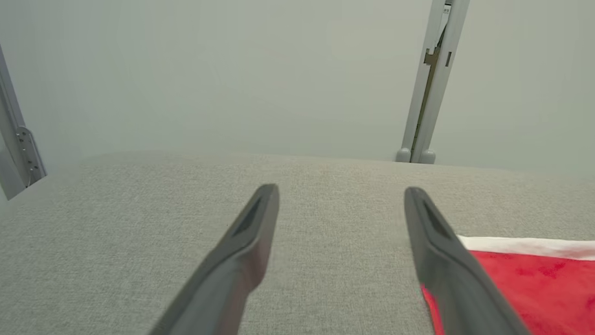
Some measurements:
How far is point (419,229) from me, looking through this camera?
8.8 cm

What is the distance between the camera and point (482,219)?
33.3 cm

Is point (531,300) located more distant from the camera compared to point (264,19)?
No

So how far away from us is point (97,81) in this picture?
78.7 cm

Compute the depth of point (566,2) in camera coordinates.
66.6 cm

